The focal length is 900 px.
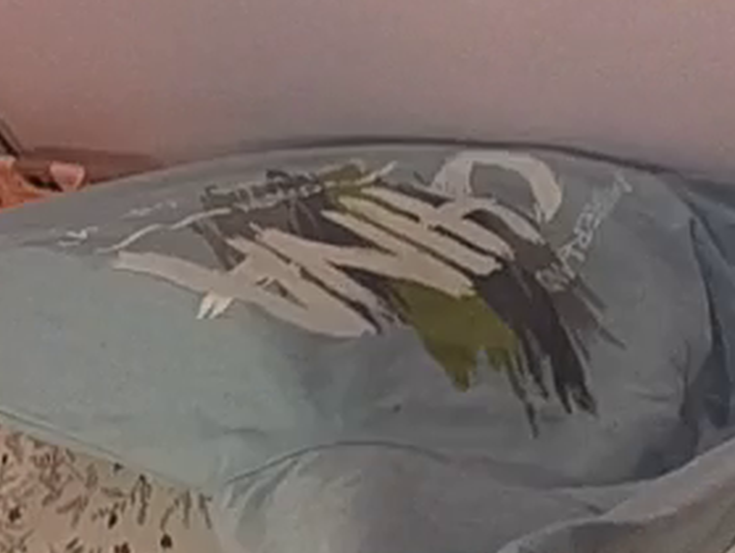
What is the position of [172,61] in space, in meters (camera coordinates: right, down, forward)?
(-0.161, -0.175, 0.713)

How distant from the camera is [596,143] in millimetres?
582

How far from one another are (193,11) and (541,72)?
10.74 inches

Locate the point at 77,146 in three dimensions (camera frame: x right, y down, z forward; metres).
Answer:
(-0.304, -0.134, 0.902)

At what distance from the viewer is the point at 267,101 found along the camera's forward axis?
27.72 inches

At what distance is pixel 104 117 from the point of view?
83.1cm

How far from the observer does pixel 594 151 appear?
590 mm

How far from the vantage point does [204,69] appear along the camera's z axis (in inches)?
27.76

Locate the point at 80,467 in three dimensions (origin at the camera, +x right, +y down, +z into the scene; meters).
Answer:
(-0.225, 0.150, 0.671)

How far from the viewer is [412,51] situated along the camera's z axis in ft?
1.935

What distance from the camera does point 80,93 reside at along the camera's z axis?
0.817m

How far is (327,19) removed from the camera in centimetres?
60.0

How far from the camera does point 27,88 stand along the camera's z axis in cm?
85.3
